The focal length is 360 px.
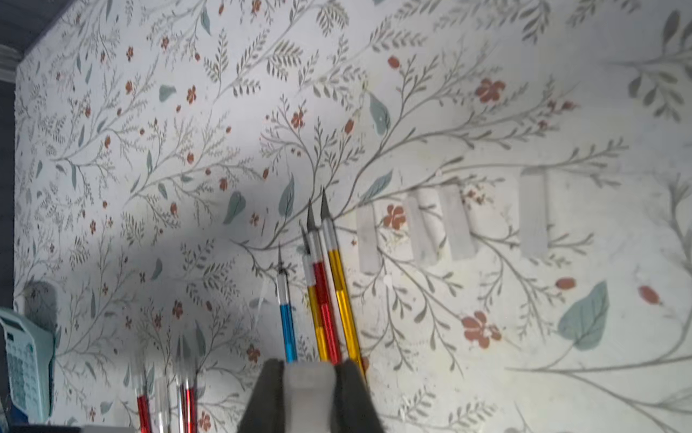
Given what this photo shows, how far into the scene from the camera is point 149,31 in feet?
1.273

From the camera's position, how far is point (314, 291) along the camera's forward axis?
0.875 feet

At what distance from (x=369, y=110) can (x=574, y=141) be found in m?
0.119

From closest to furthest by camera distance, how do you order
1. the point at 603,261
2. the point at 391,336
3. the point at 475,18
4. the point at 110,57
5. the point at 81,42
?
the point at 603,261
the point at 475,18
the point at 391,336
the point at 110,57
the point at 81,42

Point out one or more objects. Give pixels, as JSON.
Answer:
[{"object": "clear protective cap", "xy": [307, 417]}]

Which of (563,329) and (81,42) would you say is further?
(81,42)

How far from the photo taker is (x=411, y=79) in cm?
23.2

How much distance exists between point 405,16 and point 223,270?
24.3 centimetres

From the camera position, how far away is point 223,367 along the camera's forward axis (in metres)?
0.324

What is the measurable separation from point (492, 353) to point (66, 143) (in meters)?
0.591

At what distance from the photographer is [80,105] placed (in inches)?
18.65

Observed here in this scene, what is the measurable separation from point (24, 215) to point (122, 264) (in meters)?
0.336

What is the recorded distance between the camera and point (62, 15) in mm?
511

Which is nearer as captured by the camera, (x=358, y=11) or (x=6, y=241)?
(x=358, y=11)

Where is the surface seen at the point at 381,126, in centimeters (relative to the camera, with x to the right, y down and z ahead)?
(2.3, -5.8, 24.3)

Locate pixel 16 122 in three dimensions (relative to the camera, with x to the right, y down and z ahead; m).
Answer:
(-0.610, -0.162, 0.605)

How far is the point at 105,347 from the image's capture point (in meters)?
0.428
